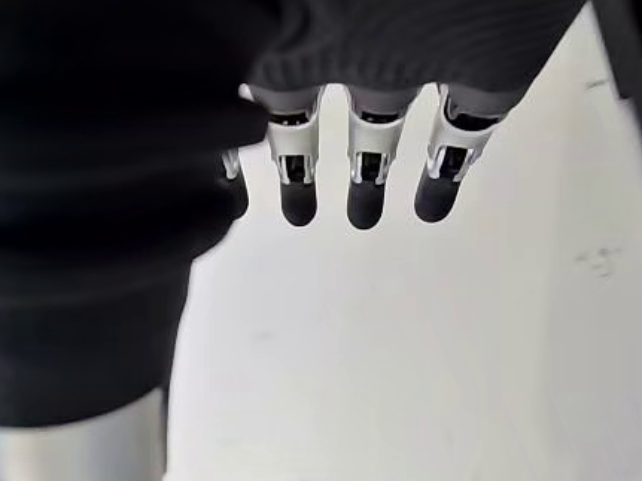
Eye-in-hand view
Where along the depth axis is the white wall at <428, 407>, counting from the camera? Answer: 54.7 cm
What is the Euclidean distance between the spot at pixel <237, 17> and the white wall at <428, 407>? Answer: 55.7 cm
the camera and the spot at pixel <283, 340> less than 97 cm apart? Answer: yes
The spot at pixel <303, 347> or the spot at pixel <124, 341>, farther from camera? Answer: the spot at pixel <303, 347>
